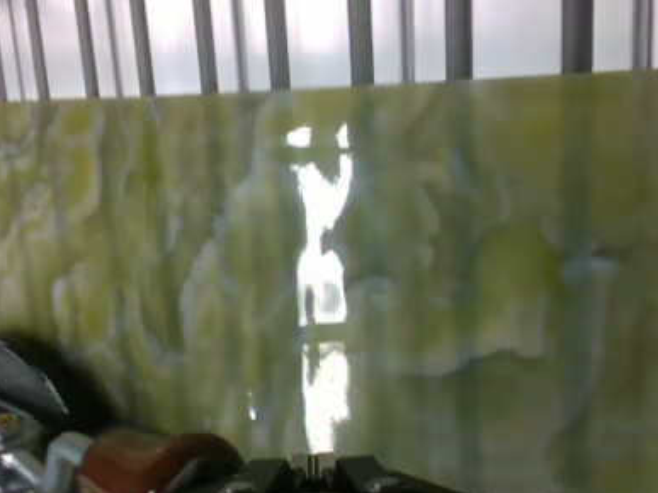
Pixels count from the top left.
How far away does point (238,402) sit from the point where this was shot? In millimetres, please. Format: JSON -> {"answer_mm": 361}
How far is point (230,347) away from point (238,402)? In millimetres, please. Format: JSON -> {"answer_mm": 27}
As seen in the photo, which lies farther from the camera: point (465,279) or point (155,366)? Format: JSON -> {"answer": "point (155,366)"}
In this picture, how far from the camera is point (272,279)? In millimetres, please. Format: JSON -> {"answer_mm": 333}
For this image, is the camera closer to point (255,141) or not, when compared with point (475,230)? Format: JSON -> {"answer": false}
